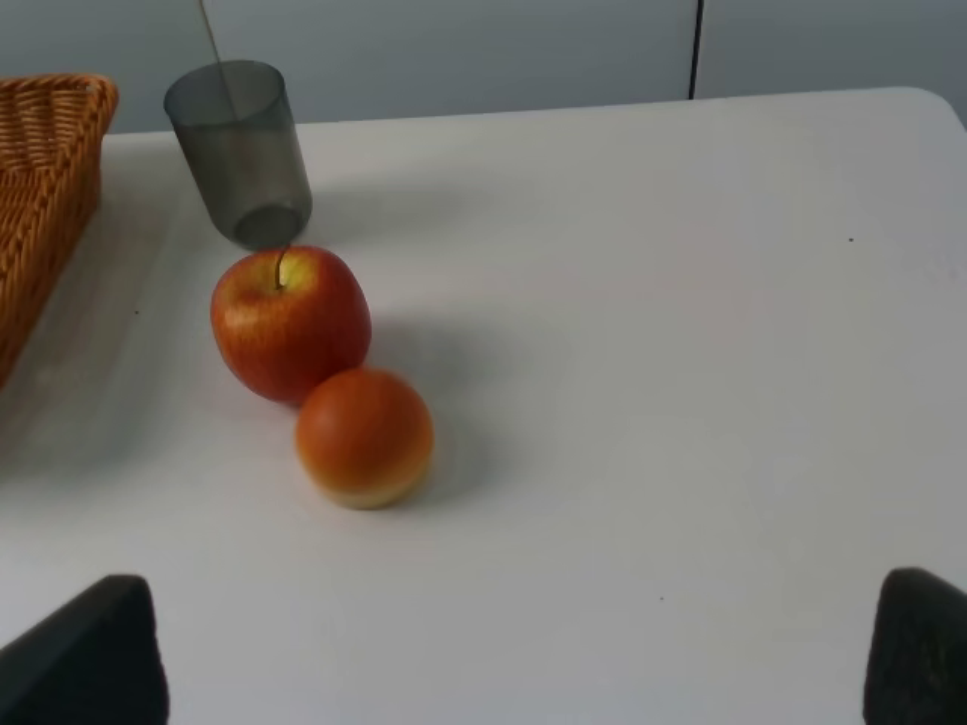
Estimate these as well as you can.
Of the red apple and the dark translucent cup, the one with the larger depth is the dark translucent cup.
The width across the round orange-peach fruit works out to 6.3 centimetres.
